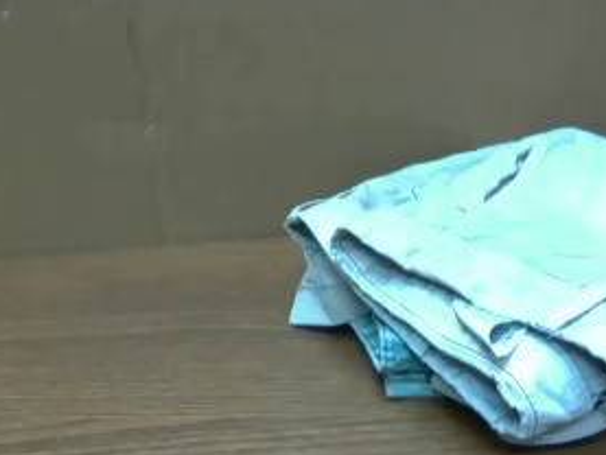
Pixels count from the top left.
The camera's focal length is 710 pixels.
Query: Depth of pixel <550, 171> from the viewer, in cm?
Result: About 49.6 centimeters.
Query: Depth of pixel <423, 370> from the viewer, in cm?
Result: About 40.9 centimeters.
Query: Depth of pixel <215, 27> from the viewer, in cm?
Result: About 55.8 centimeters.
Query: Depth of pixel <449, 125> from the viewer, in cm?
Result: About 60.2 centimeters.
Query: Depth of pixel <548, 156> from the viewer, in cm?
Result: About 51.3 centimeters.
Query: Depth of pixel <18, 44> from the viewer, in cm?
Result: About 55.8 centimeters.
